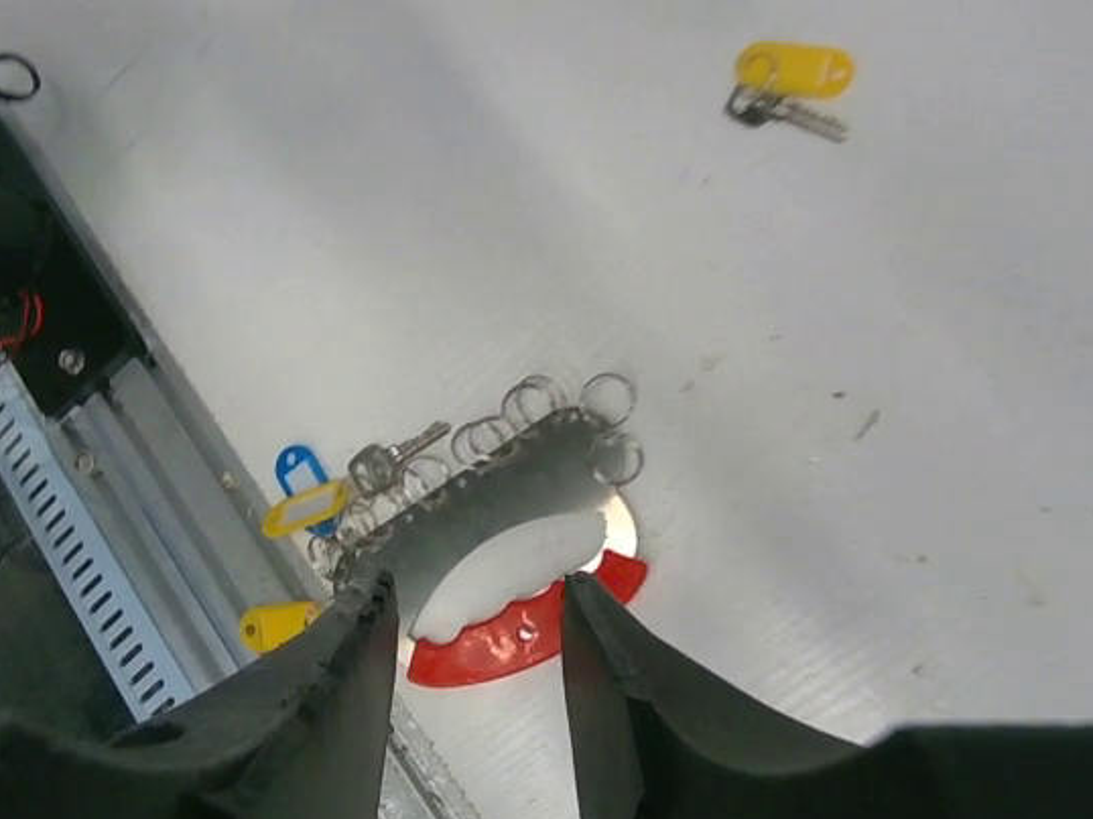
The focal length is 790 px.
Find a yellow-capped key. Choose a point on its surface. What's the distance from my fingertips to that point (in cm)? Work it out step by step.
Where the fingertips would meet: pixel (478, 587), depth: about 14.9 cm
Yellow-capped key: pixel (770, 66), depth: about 33.7 cm
Ahead = object depth - fingertip depth = 33.7 - 14.9 = 18.8 cm
Right of the fingertips: about 12.4 cm
Down from the fingertips: about -20.2 cm
Distance = sqrt(ahead^2 + right^2 + down^2) = sqrt(18.8^2 + 12.4^2 + (-20.2)^2) = 30.3 cm
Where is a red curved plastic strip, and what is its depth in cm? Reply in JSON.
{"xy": [512, 641], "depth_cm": 34.7}
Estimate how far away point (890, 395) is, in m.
0.317
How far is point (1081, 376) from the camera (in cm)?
29.8
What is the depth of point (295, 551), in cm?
38.5
